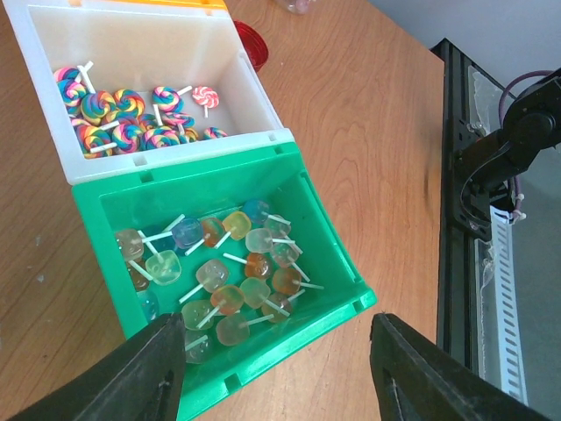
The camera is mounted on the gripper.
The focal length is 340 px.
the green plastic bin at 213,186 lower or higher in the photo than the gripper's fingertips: Higher.
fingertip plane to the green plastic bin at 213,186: 13.7 cm.
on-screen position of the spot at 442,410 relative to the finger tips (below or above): Below.
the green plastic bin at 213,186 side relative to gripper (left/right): Left.
